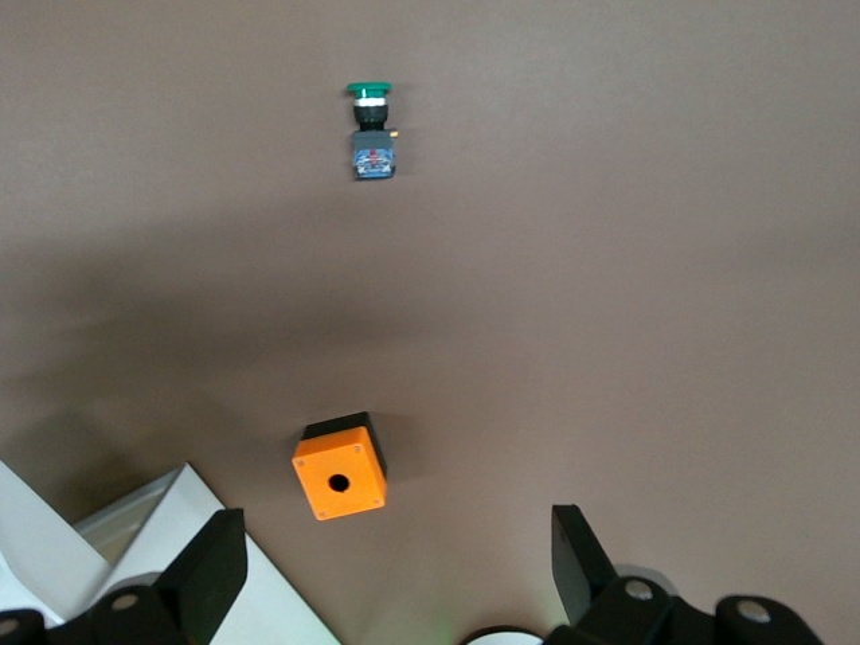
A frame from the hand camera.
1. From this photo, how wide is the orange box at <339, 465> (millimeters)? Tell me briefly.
The span of the orange box at <339, 465> from edge to edge is 85 mm.
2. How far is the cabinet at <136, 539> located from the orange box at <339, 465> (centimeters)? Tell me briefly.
The straight-line distance between the cabinet at <136, 539> and the orange box at <339, 465> is 18.7 cm.
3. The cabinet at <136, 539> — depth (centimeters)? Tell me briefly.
The camera sees the cabinet at <136, 539> at a depth of 45.7 cm.
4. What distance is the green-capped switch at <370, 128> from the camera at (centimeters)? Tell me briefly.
Measured from the camera, the green-capped switch at <370, 128> is 44.5 cm away.
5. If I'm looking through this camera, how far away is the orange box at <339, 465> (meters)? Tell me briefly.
The orange box at <339, 465> sits 0.508 m from the camera.
